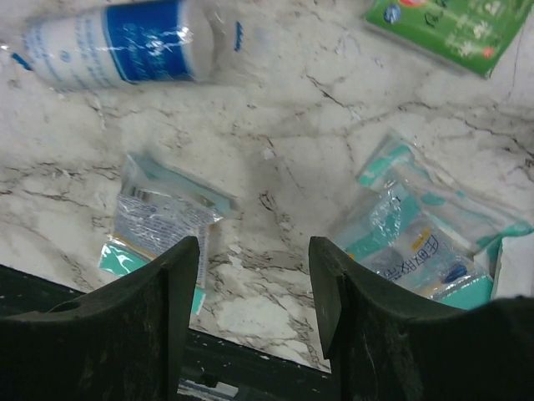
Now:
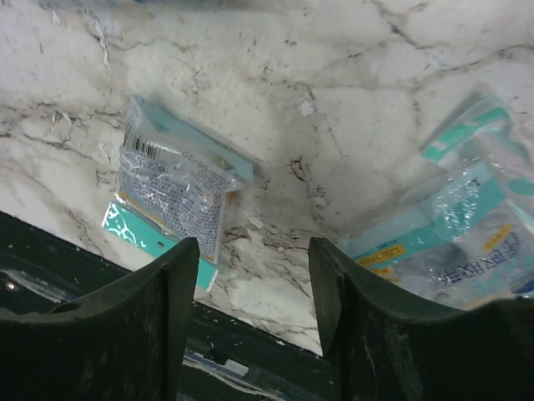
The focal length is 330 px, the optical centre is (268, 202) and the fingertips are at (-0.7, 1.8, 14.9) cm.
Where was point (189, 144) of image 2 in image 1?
[176, 188]
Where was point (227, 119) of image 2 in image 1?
[206, 166]
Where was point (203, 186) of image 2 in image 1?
[190, 221]
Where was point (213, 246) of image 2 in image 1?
[200, 272]
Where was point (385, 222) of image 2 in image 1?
[337, 237]
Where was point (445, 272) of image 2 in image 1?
[388, 272]
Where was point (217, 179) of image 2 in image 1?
[201, 214]
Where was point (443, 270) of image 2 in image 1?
[387, 270]
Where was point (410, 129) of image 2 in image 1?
[347, 163]
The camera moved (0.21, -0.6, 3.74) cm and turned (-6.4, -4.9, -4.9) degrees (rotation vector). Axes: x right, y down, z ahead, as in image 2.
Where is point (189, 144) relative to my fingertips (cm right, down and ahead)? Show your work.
Same point in image 1: (176, 188)
Lens distortion: small
With the camera's turn undone = (176, 188) rotated by (6.4, 4.9, 4.9) degrees = (208, 145)
Shift in x = 208 − 189 = 19 px
Pixels from centre = 208 − 268 = -60 px
Depth = (focal length × move right − pixels from centre × move ahead) ÷ shift = (330 × 0.21 − (-60) × 3.74) ÷ 19 = (69.3 − (-224.4)) ÷ 19 = 293.7 ÷ 19 = 15.5 cm
Right of the camera = (x − centre x) × depth ÷ focal length = (189 − 268) × 15.5 ÷ 330 = -3.7 cm
Down from the camera = (y − centre y) × depth ÷ focal length = (144 − 202) × 15.5 ÷ 330 = -2.7 cm
From the fingertips = (right, down, depth) − fingertips = (-3.7, -2.7, 15.5) − (-0.7, 1.8, 14.9) = (-3.0, -4.5, 0.6) cm
Is that point where the fingertips would close? no
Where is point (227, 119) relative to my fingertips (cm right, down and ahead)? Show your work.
Same point in image 1: (206, 166)
Lens distortion: small
With the camera's turn undone = (206, 166) rotated by (6.4, 4.9, 4.9) degrees = (239, 125)
Shift in x = 239 − 227 = 12 px
Pixels from centre = 239 − 268 = -29 px
Depth = (focal length × move right − pixels from centre × move ahead) ÷ shift = (330 × 0.21 − (-29) × 3.74) ÷ 12 = (69.3 − (-108.46)) ÷ 12 = 177.76 ÷ 12 = 14.8 cm
Right of the camera = (x − centre x) × depth ÷ focal length = (227 − 268) × 14.8 ÷ 330 = -1.8 cm
Down from the camera = (y − centre y) × depth ÷ focal length = (119 − 202) × 14.8 ÷ 330 = -3.7 cm
From the fingertips = (right, down, depth) − fingertips = (-1.8, -3.7, 14.8) − (-0.7, 1.8, 14.9) = (-1.1, -5.5, -0.1) cm
Is that point where the fingertips would close? no
